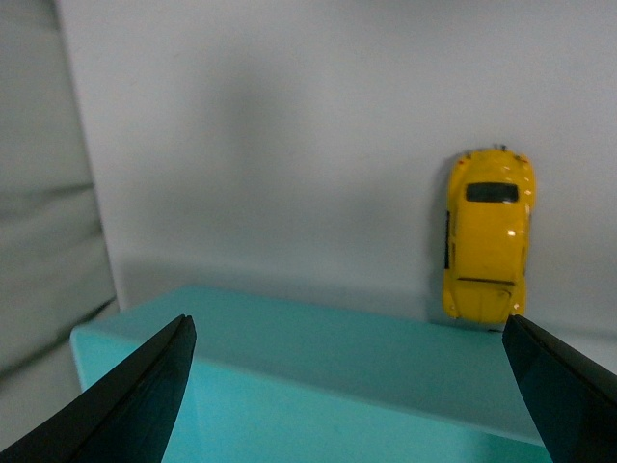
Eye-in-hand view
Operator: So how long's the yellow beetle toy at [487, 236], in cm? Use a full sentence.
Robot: Judging from the image, the yellow beetle toy at [487, 236] is about 10.0 cm long.
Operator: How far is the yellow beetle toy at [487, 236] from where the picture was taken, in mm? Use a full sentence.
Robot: Along the camera's viewing axis, the yellow beetle toy at [487, 236] is 198 mm out.
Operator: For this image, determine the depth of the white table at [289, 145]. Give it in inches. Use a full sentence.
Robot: The z-distance from the camera to the white table at [289, 145] is 10.7 in.
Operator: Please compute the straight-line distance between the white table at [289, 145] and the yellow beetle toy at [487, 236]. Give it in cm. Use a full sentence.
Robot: The distance of the white table at [289, 145] from the yellow beetle toy at [487, 236] is about 14.5 cm.
